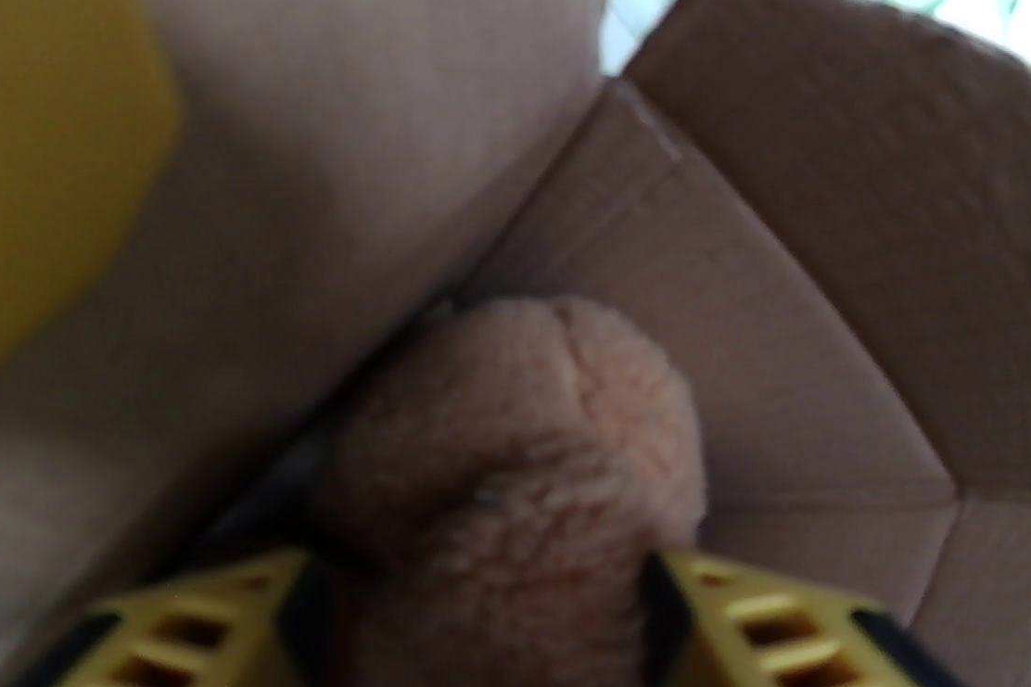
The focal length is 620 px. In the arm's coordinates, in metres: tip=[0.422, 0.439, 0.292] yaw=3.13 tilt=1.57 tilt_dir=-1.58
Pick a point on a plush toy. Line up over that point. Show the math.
Plush toy: at (561, 489)
Where the gripper would land: (498, 586)
Error right in the image ≈ 0.004 m
Error up in the image ≈ 0.012 m
Image right, in the arm's axes = (cos(yaw), sin(yaw)) = (cos(3.13), sin(3.13)) = (-1.000, 0.012)
Image up, in the arm's axes = (-sin(yaw), cos(yaw)) = (-0.012, -1.000)
Move = error right · image right + error up · image up = 0.004 · (-1.000, 0.012) + 0.012 · (-0.012, -1.000) = (-0.004, -0.012) m
Goal = tip + move = (0.422, 0.439) + (-0.004, -0.012) = (0.418, 0.427) m
Distance to move = √((-0.004)² + (-0.012)²) = 0.013 m
Lined up to begin with (within 0.02 m)? 0.013 < 0.02, so yes
